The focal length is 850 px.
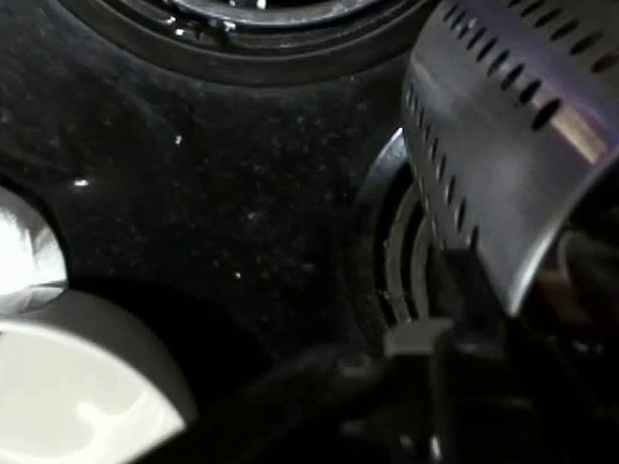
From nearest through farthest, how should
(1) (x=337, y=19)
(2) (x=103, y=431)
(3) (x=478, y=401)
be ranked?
(3) (x=478, y=401) < (1) (x=337, y=19) < (2) (x=103, y=431)

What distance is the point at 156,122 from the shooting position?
1.226 feet

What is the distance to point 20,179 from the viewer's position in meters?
0.384

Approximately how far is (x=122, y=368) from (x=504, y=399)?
9.50 inches

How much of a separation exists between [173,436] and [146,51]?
0.278m

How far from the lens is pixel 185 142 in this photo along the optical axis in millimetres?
377

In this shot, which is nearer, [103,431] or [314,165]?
[314,165]

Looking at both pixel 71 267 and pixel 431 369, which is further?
pixel 71 267

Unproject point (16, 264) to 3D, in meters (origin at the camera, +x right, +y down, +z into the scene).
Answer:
(-0.131, 0.015, 0.383)

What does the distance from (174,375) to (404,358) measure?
248 millimetres

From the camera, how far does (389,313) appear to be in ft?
1.344

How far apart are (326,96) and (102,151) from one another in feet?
0.338

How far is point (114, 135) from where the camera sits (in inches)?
14.81

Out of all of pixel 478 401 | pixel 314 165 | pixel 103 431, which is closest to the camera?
pixel 478 401

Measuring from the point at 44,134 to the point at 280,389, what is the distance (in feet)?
0.954

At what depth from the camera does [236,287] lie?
1.331 feet

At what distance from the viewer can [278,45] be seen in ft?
1.186

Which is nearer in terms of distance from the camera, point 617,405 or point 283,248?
point 617,405

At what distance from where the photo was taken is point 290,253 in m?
0.399

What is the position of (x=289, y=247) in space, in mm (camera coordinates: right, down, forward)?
(-9, 7, 398)

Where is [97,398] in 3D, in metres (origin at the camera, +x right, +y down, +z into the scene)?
(-0.103, 0.081, 0.415)

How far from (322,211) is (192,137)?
0.068 m

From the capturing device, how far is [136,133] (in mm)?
376
